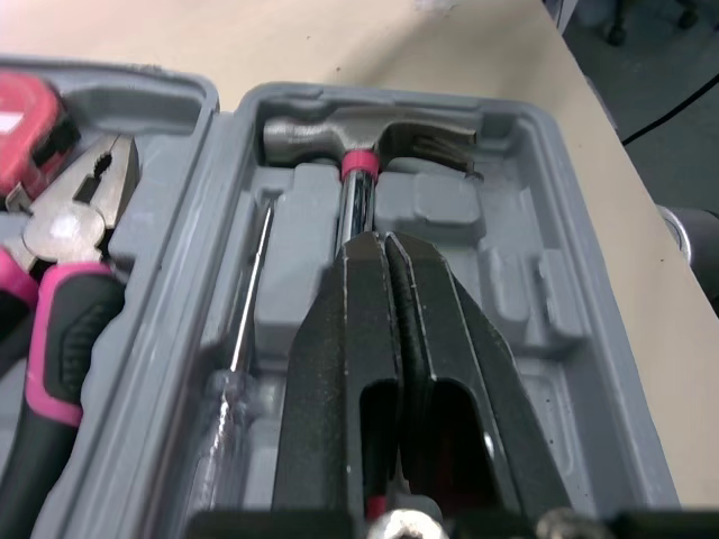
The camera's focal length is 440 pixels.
camera to the hammer at (337,140) distance pls
Answer:
15.4 cm
How far is the spot at pixel (515,115) from me, looking through this camera?
Answer:
16.2 cm
For the log: distance between the hammer at (337,140) and the spot at pixel (515,115)?
Answer:
6.7 cm
Is it the spot at pixel (291,274) or the spot at pixel (275,184) that's farther from the camera?
Answer:
the spot at pixel (275,184)
Estimate depth: the spot at pixel (706,376).
Answer:
14.3 cm
What depth would a depth sensor at the camera report for the spot at pixel (44,168)?
Answer:
14.4 cm
What depth does the camera see the spot at pixel (454,75) at?
Answer:
25.3 cm
